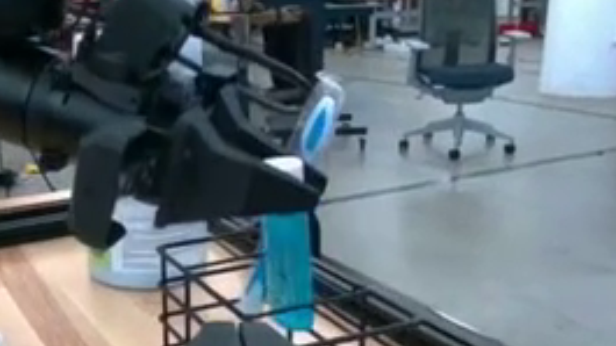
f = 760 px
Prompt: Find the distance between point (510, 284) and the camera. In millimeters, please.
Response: 2843 mm

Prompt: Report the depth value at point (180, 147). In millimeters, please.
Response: 362 mm

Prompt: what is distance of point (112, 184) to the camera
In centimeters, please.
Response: 31.7 cm

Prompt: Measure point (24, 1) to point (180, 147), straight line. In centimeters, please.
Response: 11.2 cm

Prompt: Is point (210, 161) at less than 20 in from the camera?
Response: yes

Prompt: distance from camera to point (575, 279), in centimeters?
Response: 290.9 cm

